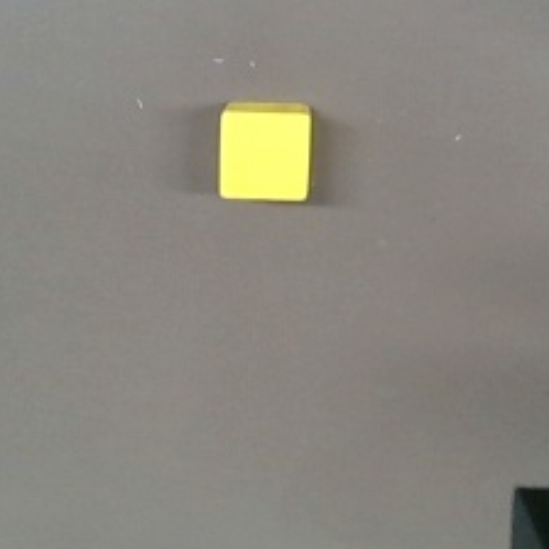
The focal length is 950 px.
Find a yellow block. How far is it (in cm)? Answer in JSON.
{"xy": [263, 162], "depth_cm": 53.1}
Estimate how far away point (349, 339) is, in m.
0.60
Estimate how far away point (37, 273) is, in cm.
60.1
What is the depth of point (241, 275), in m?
0.60
